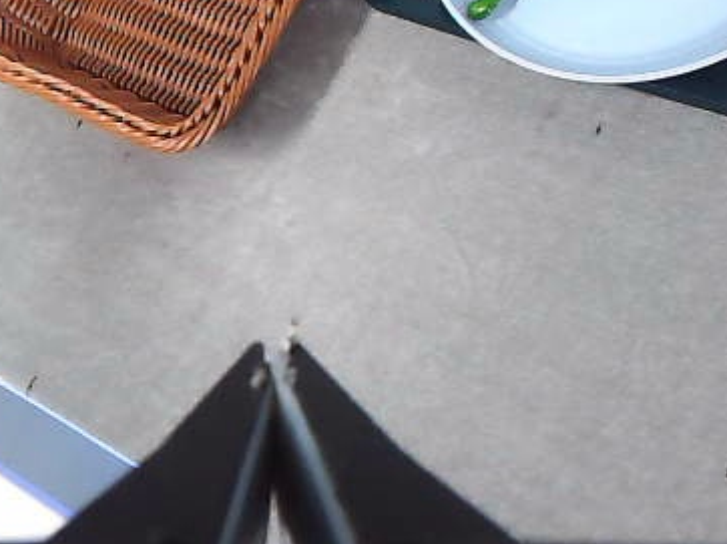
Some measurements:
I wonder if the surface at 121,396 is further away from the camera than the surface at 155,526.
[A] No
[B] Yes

[B]

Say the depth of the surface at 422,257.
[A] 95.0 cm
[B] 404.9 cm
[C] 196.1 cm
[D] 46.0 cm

[D]

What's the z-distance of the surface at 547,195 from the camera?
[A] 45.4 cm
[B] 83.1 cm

[A]

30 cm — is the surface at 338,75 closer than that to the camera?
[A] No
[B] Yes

[A]

